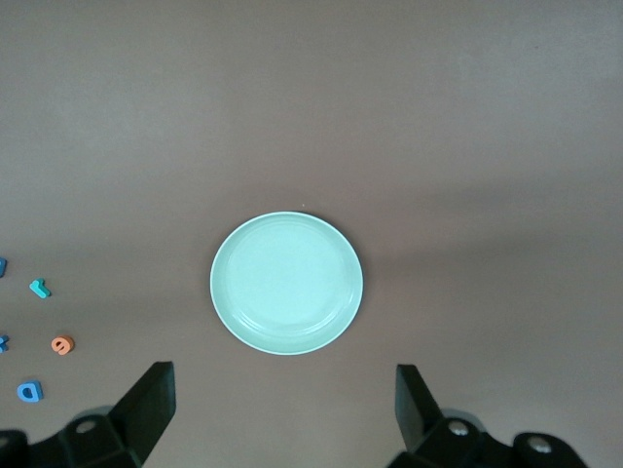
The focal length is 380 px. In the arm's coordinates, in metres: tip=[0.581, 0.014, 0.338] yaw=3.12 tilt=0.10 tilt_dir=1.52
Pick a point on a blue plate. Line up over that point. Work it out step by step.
Blue plate: pixel (286, 277)
Spot straight below the gripper: (303, 227)
Offset right in the image ≈ -0.025 m
Offset up in the image ≈ -0.070 m
Image right, in the arm's axes = (cos(yaw), sin(yaw)) = (cos(3.12), sin(3.12)) = (-1.000, 0.022)
Image up, in the arm's axes = (-sin(yaw), cos(yaw)) = (-0.022, -1.000)
Move = offset right * image right + offset up * image up = -0.025 * (-1.000, 0.022) + (-0.070) * (-0.022, -1.000) = (0.027, 0.069) m
Target = tip + move = (0.581, 0.014) + (0.027, 0.069) = (0.608, 0.083) m
Length of the move = sqrt(0.027^2 + 0.069^2) = 0.074 m
Lined up before moving (within 0.02 m)? 0.074 >= 0.02, so no
